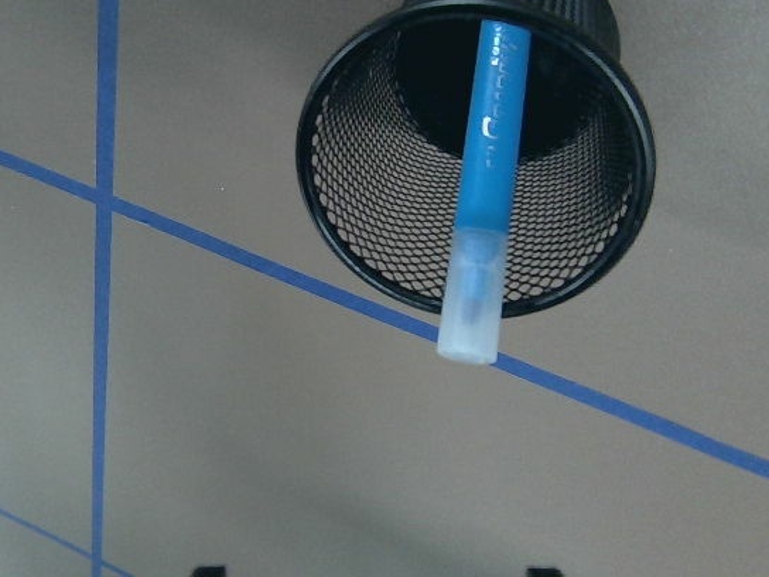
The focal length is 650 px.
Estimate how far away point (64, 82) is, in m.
0.319
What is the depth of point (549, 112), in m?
0.249
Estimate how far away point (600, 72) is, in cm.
14.2
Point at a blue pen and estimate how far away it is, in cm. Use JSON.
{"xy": [475, 286], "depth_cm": 18.1}
